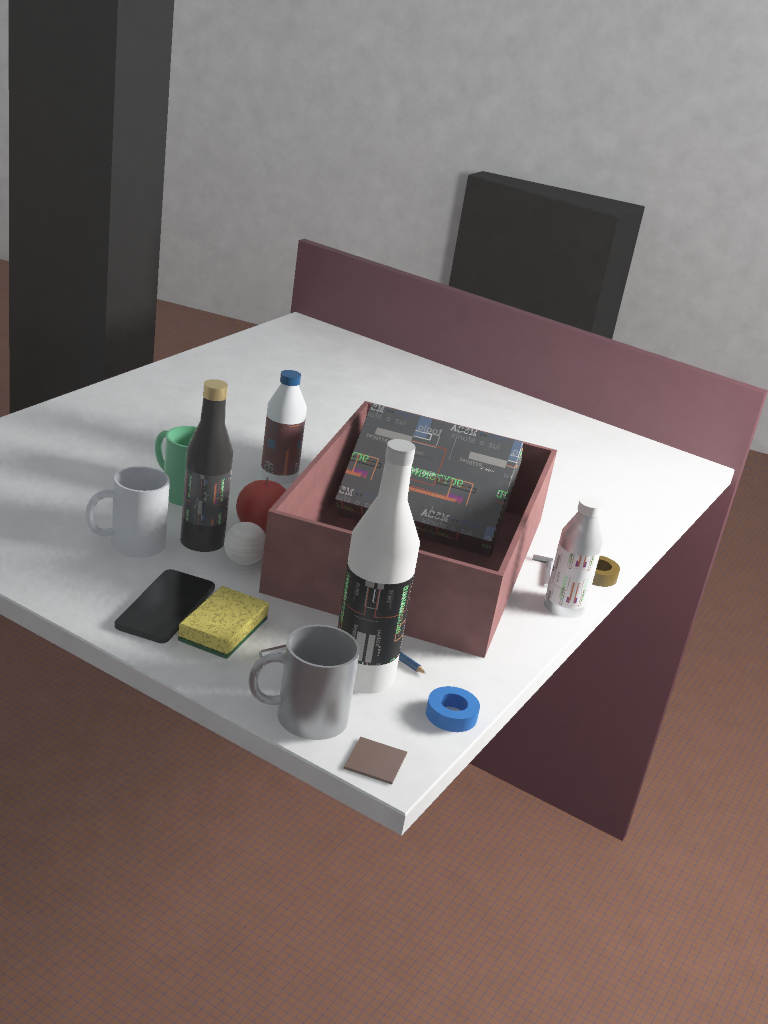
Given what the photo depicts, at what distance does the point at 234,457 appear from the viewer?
1875 millimetres

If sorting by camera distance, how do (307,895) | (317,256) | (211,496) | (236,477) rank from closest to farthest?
(211,496), (236,477), (307,895), (317,256)

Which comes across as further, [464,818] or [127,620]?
[464,818]

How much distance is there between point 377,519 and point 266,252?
11.837 ft

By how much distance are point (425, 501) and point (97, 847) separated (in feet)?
3.511

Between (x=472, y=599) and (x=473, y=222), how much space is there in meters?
3.084

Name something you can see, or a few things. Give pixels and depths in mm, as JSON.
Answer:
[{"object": "tile", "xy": [375, 760], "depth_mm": 1289}, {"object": "bottle", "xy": [284, 431], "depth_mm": 1776}]

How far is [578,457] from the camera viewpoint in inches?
81.21

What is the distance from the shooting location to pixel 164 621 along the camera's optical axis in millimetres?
1449

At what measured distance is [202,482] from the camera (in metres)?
1.566

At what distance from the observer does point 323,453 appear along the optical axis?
1.657m

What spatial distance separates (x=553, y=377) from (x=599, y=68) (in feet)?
7.445

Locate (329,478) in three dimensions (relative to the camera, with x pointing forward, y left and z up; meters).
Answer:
(1.720, 0.078, 0.048)

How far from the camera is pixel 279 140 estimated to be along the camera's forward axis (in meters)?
4.532

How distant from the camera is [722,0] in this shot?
388.9 centimetres

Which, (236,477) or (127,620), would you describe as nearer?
(127,620)

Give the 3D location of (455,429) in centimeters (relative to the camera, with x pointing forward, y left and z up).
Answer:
(173.8, -10.3, 11.9)

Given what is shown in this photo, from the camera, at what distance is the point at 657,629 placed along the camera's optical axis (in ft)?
7.557
